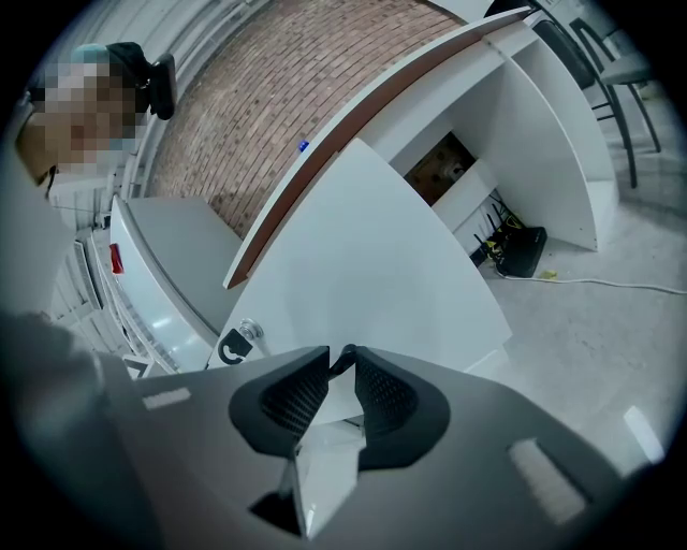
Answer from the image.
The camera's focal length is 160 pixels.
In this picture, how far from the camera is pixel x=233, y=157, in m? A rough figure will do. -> The depth is 0.73 m.
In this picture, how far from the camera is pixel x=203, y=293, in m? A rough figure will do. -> The depth is 0.47 m.
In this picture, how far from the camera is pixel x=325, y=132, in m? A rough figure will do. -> The depth is 0.18 m.
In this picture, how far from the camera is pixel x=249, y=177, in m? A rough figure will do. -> The depth is 0.77 m.
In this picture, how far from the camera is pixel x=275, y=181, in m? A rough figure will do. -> The depth is 0.76 m.
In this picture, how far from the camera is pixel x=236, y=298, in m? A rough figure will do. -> The depth is 0.58 m.
